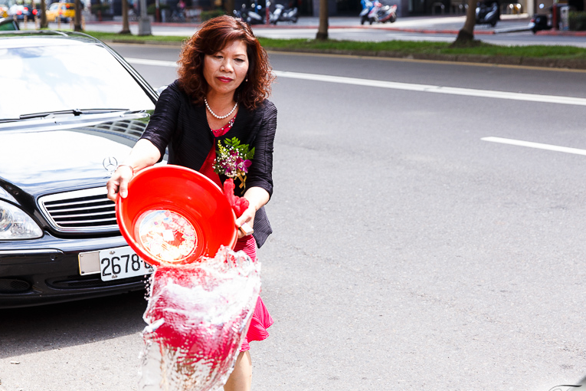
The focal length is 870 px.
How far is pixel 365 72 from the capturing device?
16763 millimetres

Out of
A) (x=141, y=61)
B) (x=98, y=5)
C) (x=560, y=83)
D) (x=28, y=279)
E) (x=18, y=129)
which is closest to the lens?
(x=28, y=279)

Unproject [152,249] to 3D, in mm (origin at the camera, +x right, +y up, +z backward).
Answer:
(-438, -169, -2742)

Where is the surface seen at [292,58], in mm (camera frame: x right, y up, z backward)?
(-16, 3247, -20841)

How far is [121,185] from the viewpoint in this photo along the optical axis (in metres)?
2.76

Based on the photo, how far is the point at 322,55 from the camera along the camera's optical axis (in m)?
21.5

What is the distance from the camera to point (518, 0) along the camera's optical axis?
44523mm

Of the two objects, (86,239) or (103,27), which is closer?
(86,239)

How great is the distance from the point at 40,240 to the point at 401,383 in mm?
1925

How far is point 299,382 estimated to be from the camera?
153 inches

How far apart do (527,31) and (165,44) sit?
13.2 meters

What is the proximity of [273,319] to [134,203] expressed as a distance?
2061 mm

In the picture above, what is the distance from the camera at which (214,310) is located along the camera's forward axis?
8.65ft

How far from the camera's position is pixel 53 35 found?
6.49 m

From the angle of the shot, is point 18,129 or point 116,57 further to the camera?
point 116,57

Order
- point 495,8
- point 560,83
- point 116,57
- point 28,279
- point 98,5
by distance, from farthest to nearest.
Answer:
1. point 98,5
2. point 495,8
3. point 560,83
4. point 116,57
5. point 28,279

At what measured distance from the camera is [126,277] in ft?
14.8

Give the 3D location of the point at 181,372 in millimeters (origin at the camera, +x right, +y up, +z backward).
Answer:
(-343, -545, -2699)

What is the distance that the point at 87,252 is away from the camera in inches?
174

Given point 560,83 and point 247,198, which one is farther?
point 560,83

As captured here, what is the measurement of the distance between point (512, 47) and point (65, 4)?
48816 millimetres

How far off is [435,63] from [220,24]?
15624 millimetres

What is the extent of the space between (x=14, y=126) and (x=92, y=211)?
115cm
